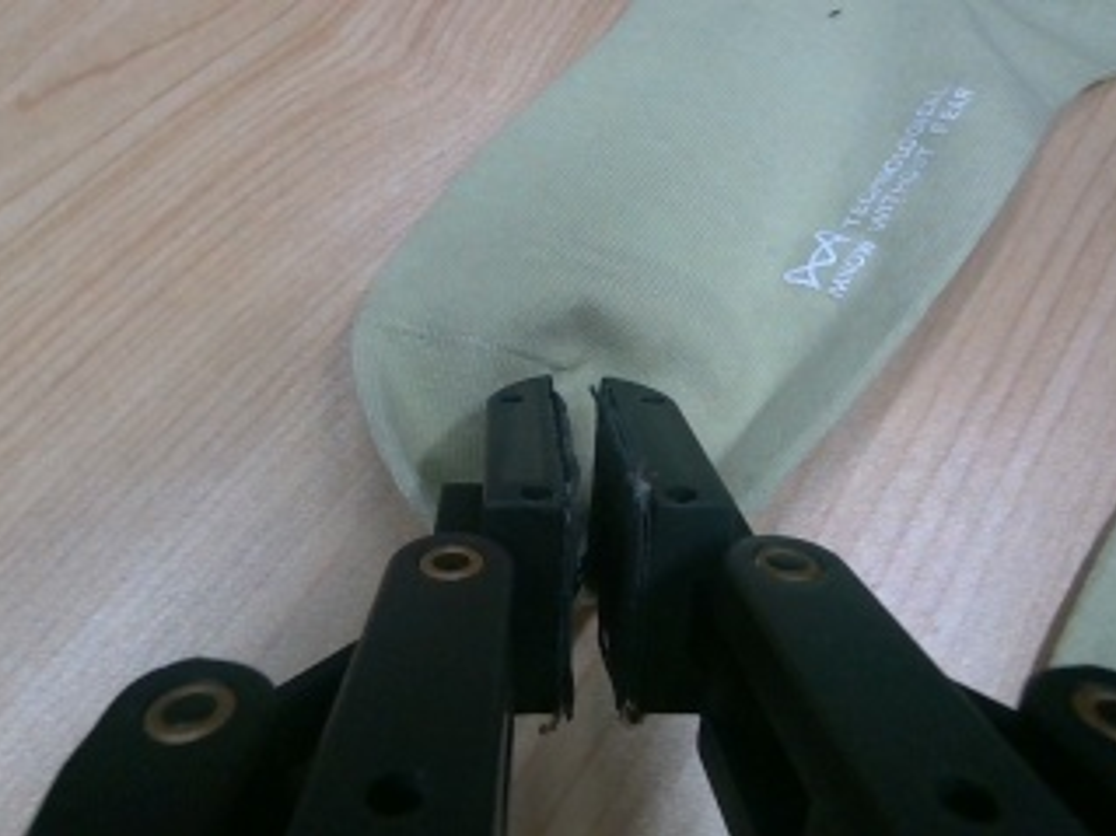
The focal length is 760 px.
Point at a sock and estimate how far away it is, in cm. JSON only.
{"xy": [701, 236], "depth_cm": 11.0}
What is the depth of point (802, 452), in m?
0.10
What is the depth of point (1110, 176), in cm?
13.5
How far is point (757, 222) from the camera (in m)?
0.11
